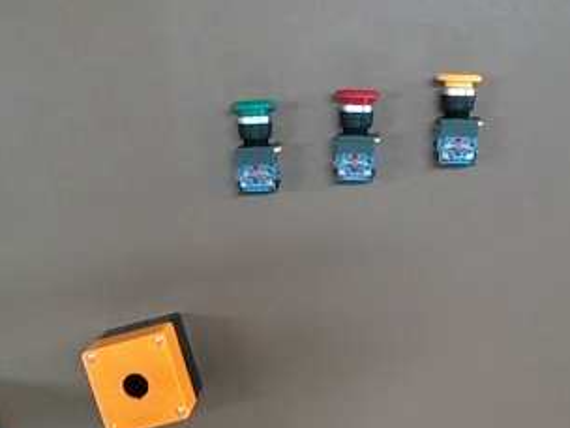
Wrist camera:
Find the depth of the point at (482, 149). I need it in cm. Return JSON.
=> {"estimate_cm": 63.5}
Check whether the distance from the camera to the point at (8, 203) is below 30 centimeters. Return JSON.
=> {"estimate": false}
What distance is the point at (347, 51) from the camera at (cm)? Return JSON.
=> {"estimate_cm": 63.2}
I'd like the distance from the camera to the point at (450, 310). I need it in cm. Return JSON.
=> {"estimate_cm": 65.8}
